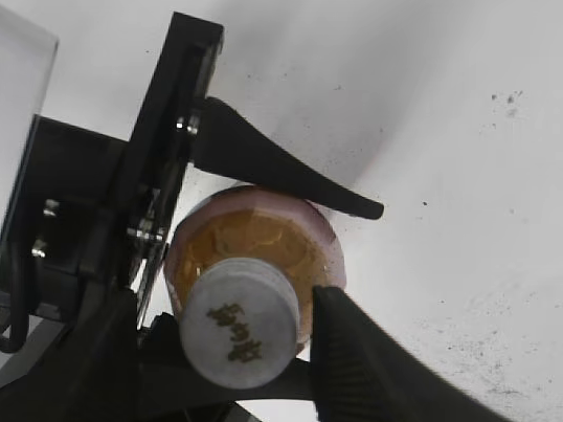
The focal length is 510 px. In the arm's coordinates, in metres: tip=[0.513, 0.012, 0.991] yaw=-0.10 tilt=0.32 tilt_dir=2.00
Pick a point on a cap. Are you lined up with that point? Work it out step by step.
Cap: at (239, 335)
Going straight down, the gripper lands at: (225, 329)
Offset right in the image ≈ 0.004 m
Offset up in the image ≈ 0.000 m
Image right, in the arm's axes = (cos(yaw), sin(yaw)) = (cos(-0.10), sin(-0.10)) = (0.995, -0.100)
Image up, in the arm's axes = (-sin(yaw), cos(yaw)) = (0.100, 0.995)
Move = offset right × image right + offset up × image up = 0.004 × (0.995, -0.100) + 0.000 × (0.100, 0.995) = (0.004, 0.000) m
Goal = tip + move = (0.513, 0.012) + (0.004, 0.000) = (0.517, 0.012) m
Length of the move = √(0.004² + 0.000²) = 0.004 m
Lined up (within 0.02 m)? 0.004 < 0.02, so yes
